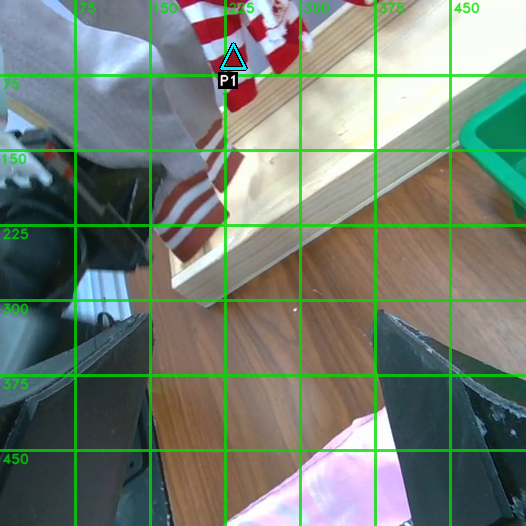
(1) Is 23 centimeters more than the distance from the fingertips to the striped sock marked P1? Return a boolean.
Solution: False
